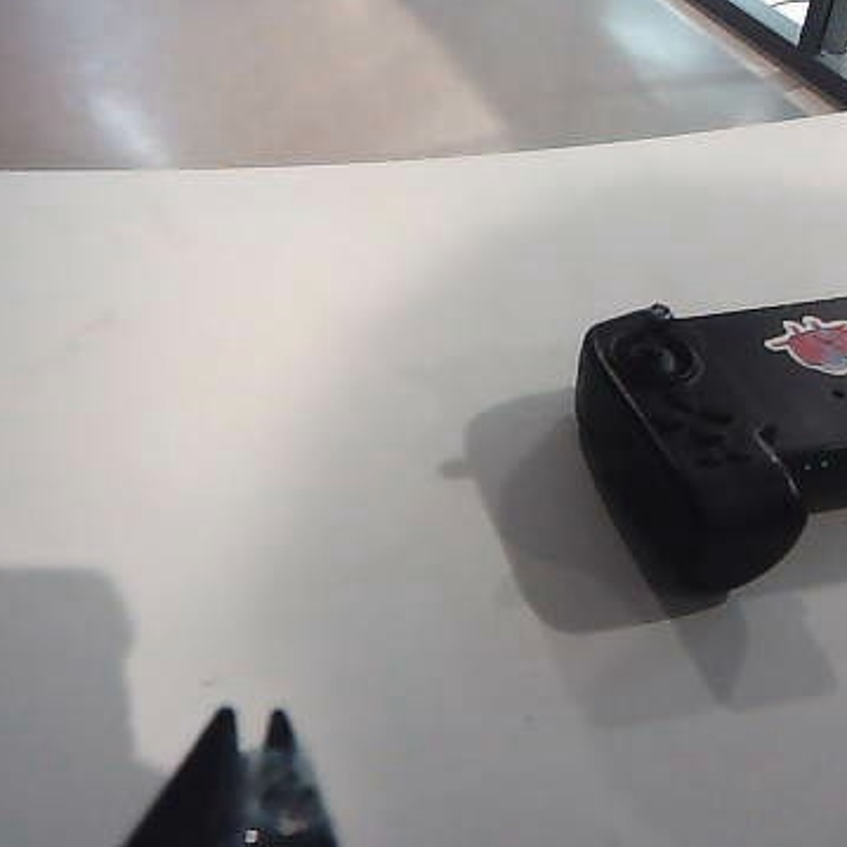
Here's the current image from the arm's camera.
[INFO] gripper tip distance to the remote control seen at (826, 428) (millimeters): 324
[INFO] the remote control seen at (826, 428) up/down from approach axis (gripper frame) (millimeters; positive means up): -132
